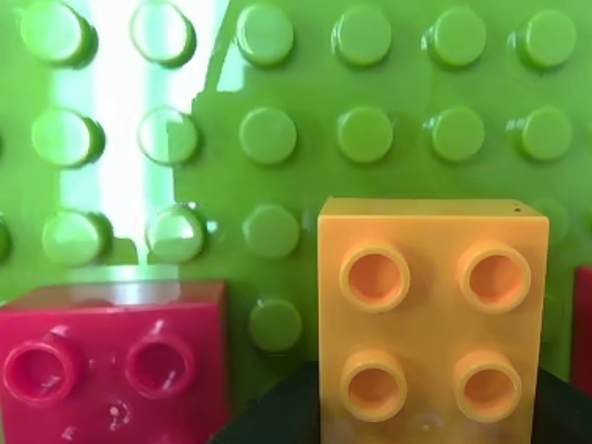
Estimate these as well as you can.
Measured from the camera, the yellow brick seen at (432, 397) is 9.0 centimeters away.
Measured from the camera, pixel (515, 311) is 8.7 centimeters away.
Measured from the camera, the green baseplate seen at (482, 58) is 10.9 centimeters away.
